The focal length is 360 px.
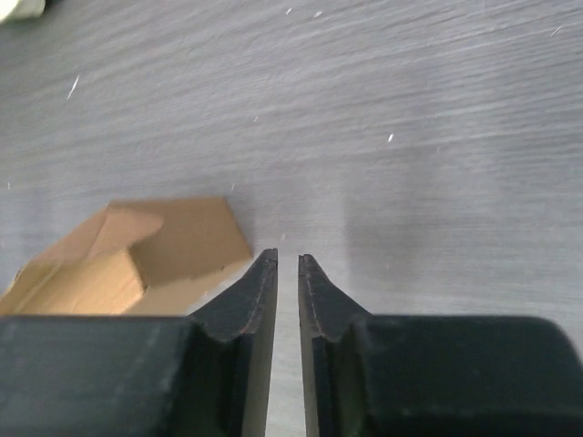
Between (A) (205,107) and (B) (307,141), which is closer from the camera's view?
(B) (307,141)

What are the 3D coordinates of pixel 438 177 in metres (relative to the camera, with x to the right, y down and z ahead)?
(0.078, -0.022, 0.190)

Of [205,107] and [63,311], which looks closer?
[63,311]

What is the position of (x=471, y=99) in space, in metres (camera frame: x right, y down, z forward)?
(0.091, -0.061, 0.181)

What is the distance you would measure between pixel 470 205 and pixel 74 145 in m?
0.347

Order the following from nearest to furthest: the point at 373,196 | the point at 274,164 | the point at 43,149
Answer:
the point at 373,196, the point at 274,164, the point at 43,149

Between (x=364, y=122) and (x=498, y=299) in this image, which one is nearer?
(x=498, y=299)

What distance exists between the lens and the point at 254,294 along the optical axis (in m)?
0.097

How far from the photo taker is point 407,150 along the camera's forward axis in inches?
7.76

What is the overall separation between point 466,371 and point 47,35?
0.457m

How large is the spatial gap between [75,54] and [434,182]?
0.343m

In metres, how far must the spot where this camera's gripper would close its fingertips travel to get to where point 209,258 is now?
0.081

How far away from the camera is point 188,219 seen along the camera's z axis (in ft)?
0.715

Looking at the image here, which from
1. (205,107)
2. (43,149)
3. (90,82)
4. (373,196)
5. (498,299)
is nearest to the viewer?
(498,299)

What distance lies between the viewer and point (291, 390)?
0.782 feet

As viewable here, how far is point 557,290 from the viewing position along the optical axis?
167mm

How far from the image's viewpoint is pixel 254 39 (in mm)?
241

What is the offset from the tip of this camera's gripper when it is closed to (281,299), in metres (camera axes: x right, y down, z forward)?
(-0.005, 0.037, 0.089)

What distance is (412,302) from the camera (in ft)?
0.653

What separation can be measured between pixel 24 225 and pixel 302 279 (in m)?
0.409

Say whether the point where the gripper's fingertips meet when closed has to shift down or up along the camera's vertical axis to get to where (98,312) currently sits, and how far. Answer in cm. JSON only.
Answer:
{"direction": "down", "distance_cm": 3.0}

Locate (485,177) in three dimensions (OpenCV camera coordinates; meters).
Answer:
(0.098, -0.021, 0.179)

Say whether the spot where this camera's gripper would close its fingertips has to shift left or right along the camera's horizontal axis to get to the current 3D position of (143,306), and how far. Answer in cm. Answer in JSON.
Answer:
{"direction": "left", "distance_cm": 7.3}

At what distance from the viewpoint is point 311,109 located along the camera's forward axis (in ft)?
0.731

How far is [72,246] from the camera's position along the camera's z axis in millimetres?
181

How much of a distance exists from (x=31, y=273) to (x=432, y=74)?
0.748 ft

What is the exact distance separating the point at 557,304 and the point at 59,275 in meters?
0.241
